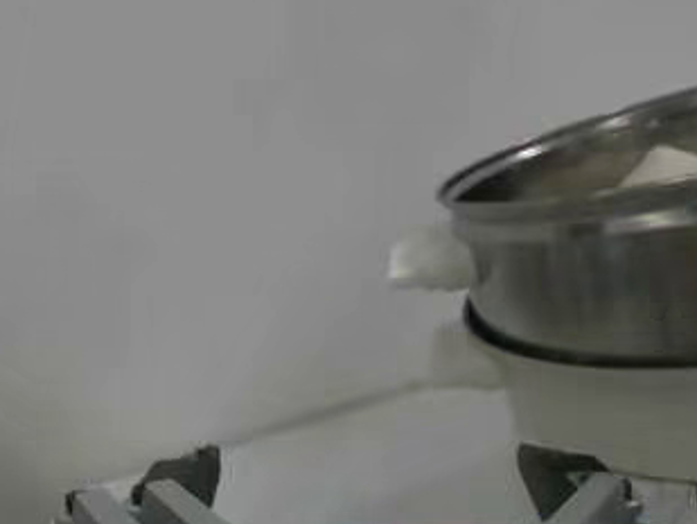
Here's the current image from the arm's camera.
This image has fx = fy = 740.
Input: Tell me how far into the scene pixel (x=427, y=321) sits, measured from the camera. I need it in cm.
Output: Roughly 71.8 cm.
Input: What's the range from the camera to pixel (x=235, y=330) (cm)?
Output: Roughly 71.5 cm.
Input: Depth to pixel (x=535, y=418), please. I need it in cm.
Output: Roughly 36.6 cm.
